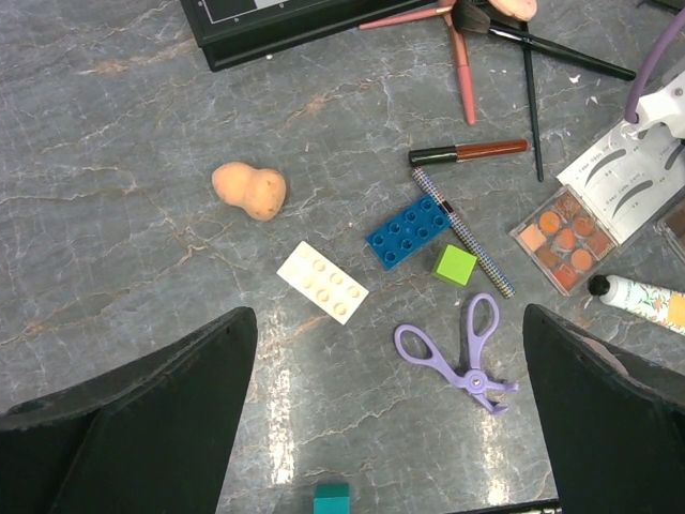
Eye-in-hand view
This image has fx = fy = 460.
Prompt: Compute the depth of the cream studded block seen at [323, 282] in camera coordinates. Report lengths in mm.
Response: It's about 346 mm away.

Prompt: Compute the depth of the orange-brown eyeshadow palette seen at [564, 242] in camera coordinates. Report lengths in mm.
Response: It's about 382 mm away.

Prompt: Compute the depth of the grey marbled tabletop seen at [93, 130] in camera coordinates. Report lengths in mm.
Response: It's about 359 mm away.

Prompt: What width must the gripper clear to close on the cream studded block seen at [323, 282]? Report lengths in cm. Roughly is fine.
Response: Probably around 3 cm.

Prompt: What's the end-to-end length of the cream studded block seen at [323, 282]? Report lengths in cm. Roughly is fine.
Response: I make the cream studded block seen at [323, 282] about 6 cm.

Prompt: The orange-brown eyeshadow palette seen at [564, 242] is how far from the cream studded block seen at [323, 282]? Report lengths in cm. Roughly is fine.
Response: Roughly 20 cm.

